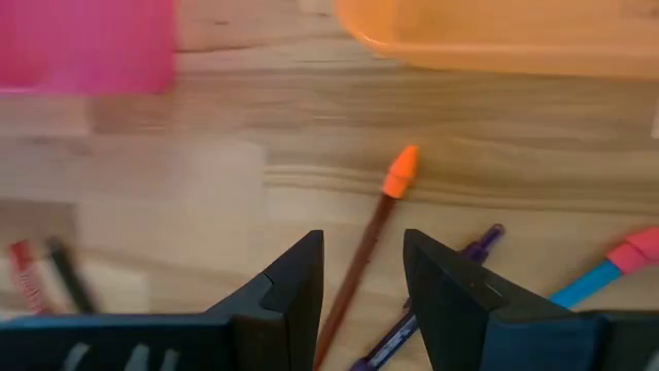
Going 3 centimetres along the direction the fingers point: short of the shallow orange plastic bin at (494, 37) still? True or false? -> True.
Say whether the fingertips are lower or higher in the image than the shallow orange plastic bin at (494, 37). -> Lower.
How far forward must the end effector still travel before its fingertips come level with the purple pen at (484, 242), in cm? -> 4.0 centimetres.
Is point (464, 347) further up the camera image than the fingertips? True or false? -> False.
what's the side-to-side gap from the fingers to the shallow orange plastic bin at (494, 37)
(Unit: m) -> Right by 0.057 metres.
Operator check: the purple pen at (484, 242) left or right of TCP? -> Right.
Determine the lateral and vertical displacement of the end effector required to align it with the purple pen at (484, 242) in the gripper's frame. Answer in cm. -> Right by 5.8 centimetres, then down by 2.3 centimetres.
